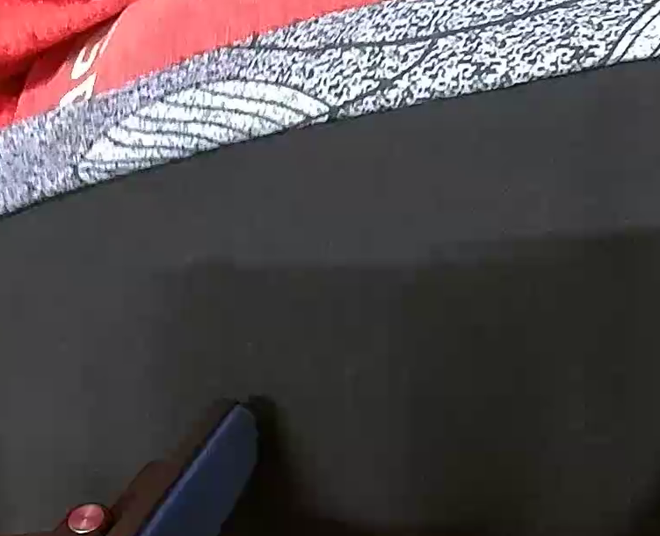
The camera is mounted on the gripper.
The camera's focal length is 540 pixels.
How much more distant from the viewpoint is the point at x=201, y=177 than the point at x=518, y=383?
a: 4.3 centimetres
b: 7.1 centimetres
a
Which of these two is further from the camera: the point at x=263, y=258, the point at x=207, y=25?
a: the point at x=263, y=258
b: the point at x=207, y=25
b
Tell me how far into the scene the point at x=362, y=232 sits, measured from the camera.
a: 6.5 centimetres
b: 28.9 centimetres
c: 3.1 centimetres
d: 13.7 centimetres
d
Given the point at x=459, y=174 and the point at x=330, y=65, return the one farther from the camera.
a: the point at x=459, y=174
b: the point at x=330, y=65
b
What is the direct line distance between the point at x=207, y=25 and the point at x=330, y=65?
a: 14.3 centimetres
b: 7.0 centimetres
c: 29.0 centimetres
d: 58.9 centimetres
b
